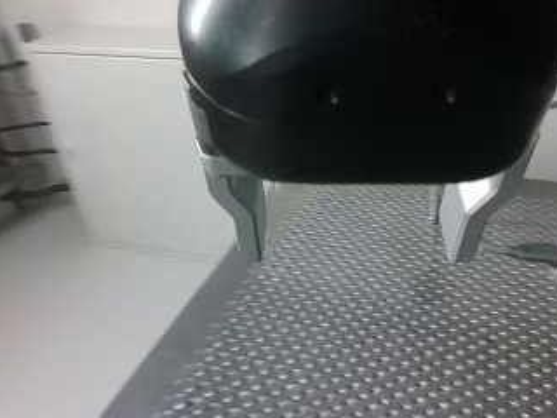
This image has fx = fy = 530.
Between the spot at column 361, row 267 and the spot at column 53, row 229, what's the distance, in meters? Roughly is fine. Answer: about 1.80 meters
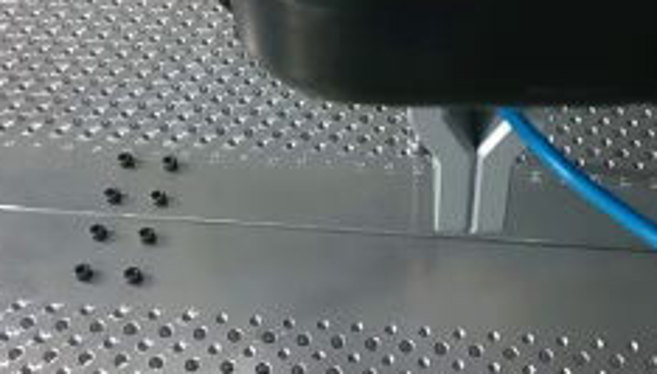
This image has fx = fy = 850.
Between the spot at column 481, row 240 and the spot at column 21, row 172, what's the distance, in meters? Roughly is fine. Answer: about 0.31 meters
